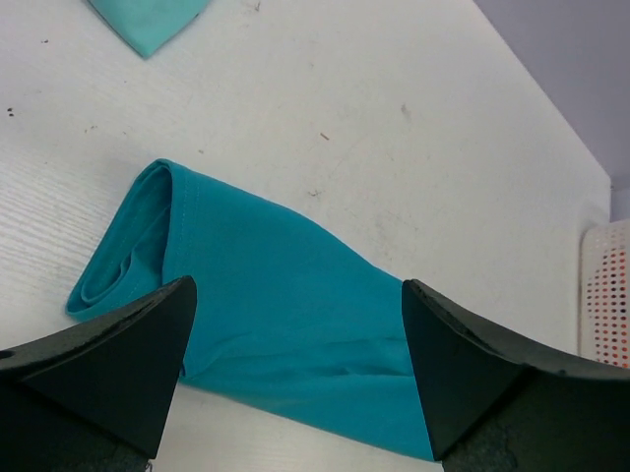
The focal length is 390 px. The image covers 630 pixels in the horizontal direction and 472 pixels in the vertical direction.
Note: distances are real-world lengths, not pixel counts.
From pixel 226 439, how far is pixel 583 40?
699 millimetres

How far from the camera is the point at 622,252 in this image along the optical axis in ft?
2.016

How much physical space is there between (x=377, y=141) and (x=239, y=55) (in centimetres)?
16.1

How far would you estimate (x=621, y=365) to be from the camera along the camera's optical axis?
1.880 feet

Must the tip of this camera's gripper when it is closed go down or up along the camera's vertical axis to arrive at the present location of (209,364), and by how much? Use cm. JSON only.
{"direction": "down", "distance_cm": 6.5}

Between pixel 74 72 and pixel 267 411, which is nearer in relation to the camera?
pixel 74 72

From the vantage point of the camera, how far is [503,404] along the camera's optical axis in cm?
7.0

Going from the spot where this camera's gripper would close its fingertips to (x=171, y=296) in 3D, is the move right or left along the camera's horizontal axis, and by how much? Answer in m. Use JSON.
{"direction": "left", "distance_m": 0.040}

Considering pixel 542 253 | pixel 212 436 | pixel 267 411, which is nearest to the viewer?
pixel 212 436

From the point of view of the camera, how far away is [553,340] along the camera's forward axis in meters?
0.590

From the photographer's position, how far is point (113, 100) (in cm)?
25.5

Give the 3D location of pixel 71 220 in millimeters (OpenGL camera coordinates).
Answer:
(-147, 12, -233)

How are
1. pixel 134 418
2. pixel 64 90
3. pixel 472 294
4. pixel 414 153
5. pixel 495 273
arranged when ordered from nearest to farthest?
pixel 134 418, pixel 64 90, pixel 414 153, pixel 472 294, pixel 495 273

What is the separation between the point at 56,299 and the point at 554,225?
0.687 metres

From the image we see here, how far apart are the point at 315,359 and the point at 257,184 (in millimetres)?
149

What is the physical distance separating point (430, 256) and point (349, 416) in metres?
0.199

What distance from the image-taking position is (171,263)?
0.240m

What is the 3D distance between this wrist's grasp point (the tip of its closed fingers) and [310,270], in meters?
0.162

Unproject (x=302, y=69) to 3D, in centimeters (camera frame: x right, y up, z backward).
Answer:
(-0.9, 15.7, -35.2)

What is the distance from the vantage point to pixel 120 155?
0.832 ft

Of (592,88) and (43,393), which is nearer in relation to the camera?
(43,393)

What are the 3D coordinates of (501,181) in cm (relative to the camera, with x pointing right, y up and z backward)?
(26.6, 8.3, -54.3)

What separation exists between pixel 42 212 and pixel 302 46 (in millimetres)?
256

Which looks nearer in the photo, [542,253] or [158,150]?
[158,150]

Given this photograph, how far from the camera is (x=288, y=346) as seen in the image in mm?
297

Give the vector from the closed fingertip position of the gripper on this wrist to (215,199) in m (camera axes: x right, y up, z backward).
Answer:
(-0.058, 0.044, -0.102)

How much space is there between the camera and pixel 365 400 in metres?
0.324
